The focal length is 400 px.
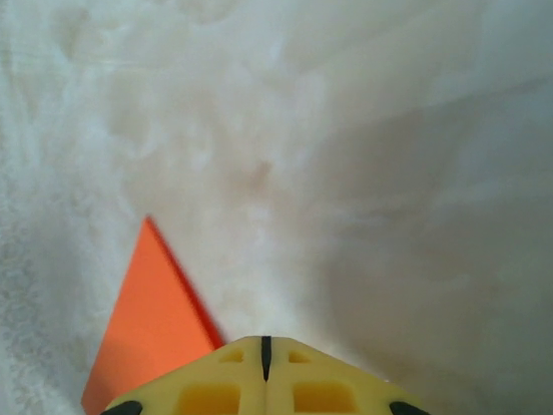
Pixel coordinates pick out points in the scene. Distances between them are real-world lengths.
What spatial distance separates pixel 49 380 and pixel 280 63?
35.5 centimetres

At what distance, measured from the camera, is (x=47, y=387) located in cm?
34.1

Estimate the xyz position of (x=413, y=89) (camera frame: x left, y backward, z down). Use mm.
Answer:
(-26, -76, -23)

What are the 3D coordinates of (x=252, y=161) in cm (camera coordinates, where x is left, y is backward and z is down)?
(0.7, -11.1, -1.3)

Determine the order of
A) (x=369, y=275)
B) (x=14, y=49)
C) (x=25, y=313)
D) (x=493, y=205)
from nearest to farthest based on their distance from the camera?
(x=493, y=205)
(x=369, y=275)
(x=14, y=49)
(x=25, y=313)

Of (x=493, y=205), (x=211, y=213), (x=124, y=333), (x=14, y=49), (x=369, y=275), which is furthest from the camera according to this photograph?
(x=14, y=49)

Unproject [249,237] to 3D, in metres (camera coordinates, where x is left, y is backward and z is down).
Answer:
(0.008, -0.117, 0.009)

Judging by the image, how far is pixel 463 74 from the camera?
0.070 m

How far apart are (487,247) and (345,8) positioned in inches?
2.21

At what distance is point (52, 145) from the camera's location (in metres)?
0.232

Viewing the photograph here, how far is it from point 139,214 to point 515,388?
0.140m

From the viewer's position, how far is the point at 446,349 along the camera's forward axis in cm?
7.9

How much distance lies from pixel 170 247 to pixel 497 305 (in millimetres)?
112

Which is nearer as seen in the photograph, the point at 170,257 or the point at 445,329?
the point at 445,329

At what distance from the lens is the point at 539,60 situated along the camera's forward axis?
0.062m

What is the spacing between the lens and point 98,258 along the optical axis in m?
0.205

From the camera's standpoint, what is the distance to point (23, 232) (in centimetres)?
31.8

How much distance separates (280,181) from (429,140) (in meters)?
0.041

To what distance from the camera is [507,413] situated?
0.073 m

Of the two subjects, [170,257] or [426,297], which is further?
[170,257]

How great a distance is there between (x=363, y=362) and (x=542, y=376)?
0.037 m

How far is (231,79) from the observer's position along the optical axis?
112 millimetres

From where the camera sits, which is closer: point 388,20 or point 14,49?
point 388,20
